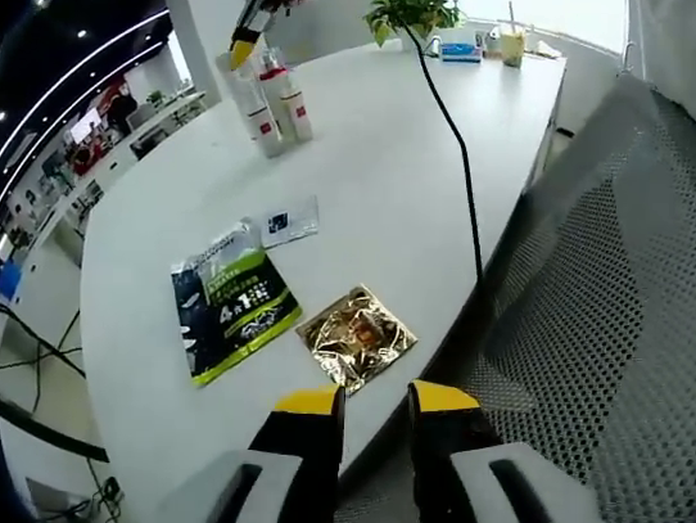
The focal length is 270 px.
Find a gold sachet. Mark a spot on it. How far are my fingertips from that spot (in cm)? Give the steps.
Where the fingertips would meet: pixel (367, 365), depth ≈ 12.4 cm
Gold sachet: pixel (357, 337), depth ≈ 18.2 cm
Forward = object depth - fingertip depth = 18.2 - 12.4 = 5.8 cm
Right of the fingertips ≈ -0.8 cm
Down from the fingertips ≈ 0.2 cm
Distance = √(forward² + right² + down²) = √(5.8² + (-0.8)² + 0.2²) = 5.9 cm
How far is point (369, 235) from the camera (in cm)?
24.0
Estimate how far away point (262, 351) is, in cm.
18.4
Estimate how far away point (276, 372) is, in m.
0.173
